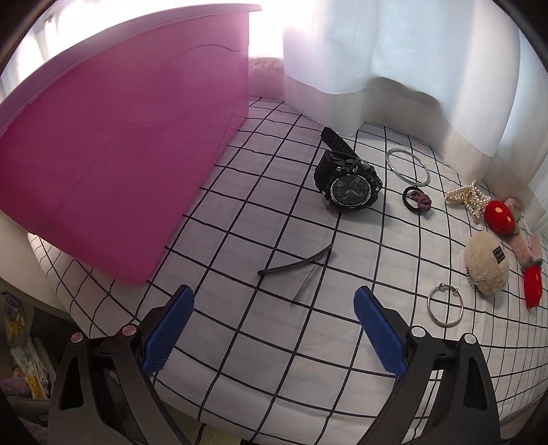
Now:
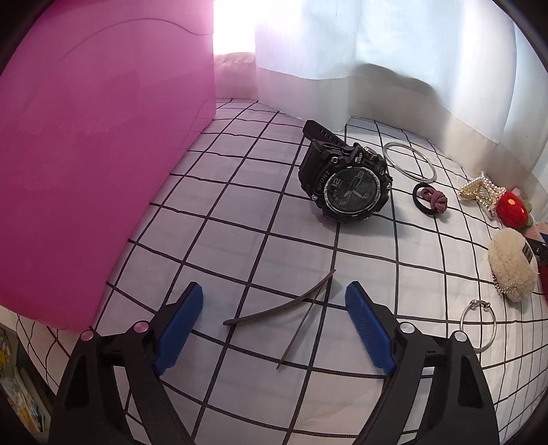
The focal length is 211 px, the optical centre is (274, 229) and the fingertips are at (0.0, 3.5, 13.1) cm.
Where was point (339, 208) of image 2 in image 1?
[341, 201]
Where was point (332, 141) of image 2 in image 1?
[343, 148]
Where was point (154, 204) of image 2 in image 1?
[203, 188]
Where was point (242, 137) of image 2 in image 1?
[271, 137]
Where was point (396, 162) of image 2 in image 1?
[394, 167]
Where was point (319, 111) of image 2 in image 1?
[335, 119]
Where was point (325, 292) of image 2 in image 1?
[326, 259]
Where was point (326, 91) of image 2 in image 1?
[342, 104]
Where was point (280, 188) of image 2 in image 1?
[300, 182]
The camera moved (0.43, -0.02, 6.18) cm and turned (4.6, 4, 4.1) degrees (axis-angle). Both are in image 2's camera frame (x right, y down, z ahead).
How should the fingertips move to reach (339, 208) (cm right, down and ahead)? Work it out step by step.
Match in image 1: (341, 201)
Lens distortion: too large to triangulate
Estimated depth: about 13.9 cm
Right of the camera = (x - centre x) * depth / focal length = (339 - 274) * 13.9 / 211 = 4.3 cm
Down from the camera = (y - centre y) * depth / focal length = (208 - 229) * 13.9 / 211 = -1.4 cm
From the fingertips = (right, down, depth) - fingertips = (4.3, -1.4, 13.9) - (0.0, 3.5, 13.1) = (4.3, -4.9, 0.8) cm
Between the fingers? no
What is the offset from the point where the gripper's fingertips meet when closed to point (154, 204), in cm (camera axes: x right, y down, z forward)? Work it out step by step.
Match in image 1: (203, 188)
Lens distortion: too large to triangulate
Estimated depth: about 16.0 cm
Right of the camera: about -10.3 cm
Down from the camera: about -2.2 cm
From the fingertips = (right, down, depth) - fingertips = (-10.3, -2.2, 16.0) - (0.0, 3.5, 13.1) = (-10.3, -5.7, 2.9) cm
Between the fingers? no
